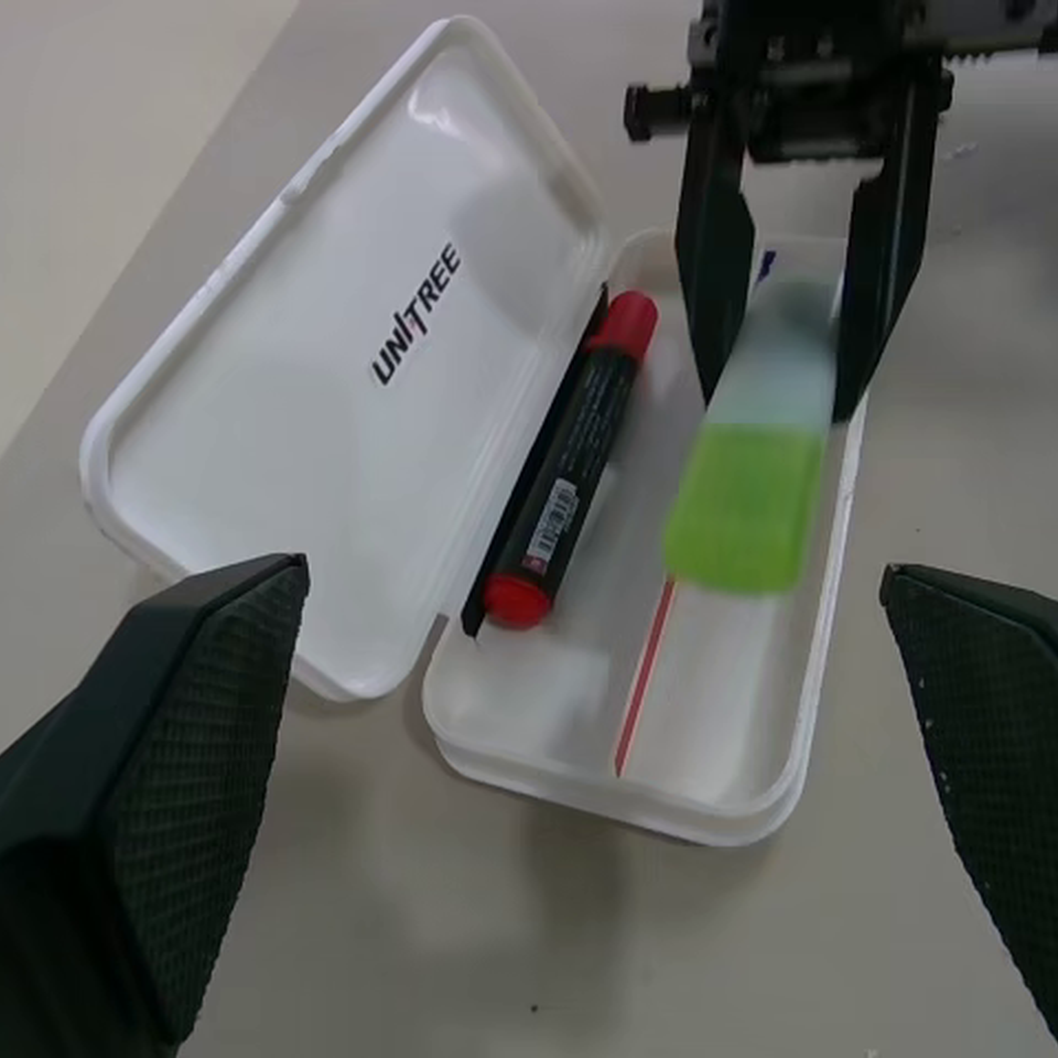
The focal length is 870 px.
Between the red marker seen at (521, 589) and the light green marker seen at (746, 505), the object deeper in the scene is the red marker.
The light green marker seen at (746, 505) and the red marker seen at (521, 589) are 2.7 in apart.
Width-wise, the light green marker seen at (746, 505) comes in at 1.0 in.
